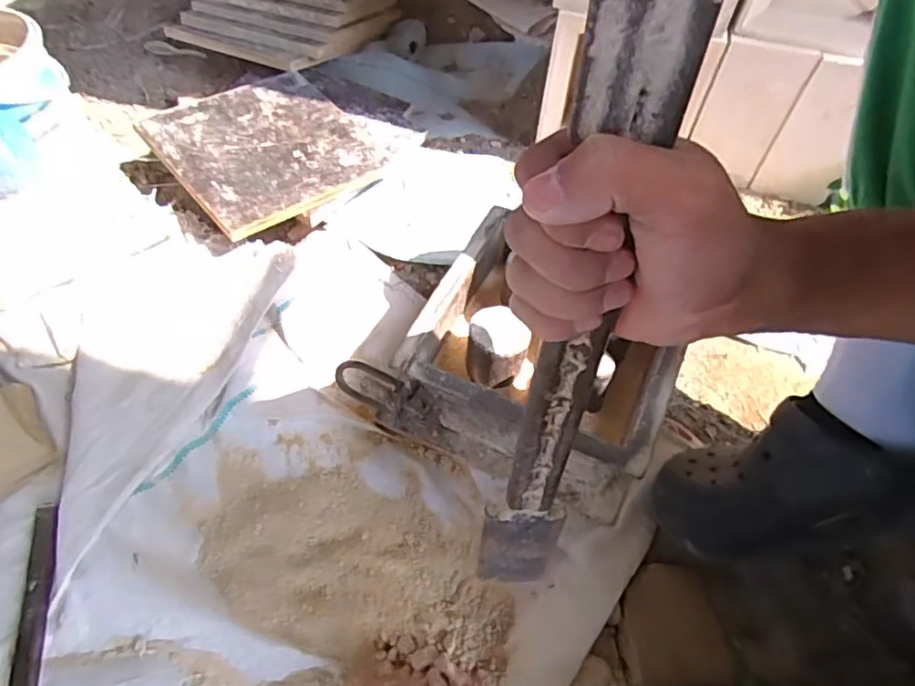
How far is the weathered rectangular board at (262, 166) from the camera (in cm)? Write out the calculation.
Edges: (182, 187), (397, 102)
Actual span ≈ 31.6 cm
Span in pixels = √((397 - 182)² + (187 - 102)²) = 231 px
Focal length ≈ 580 px
Depth = focal length · actual span / span in pixels = 580 · 31.6 / 231 = 79.3 cm
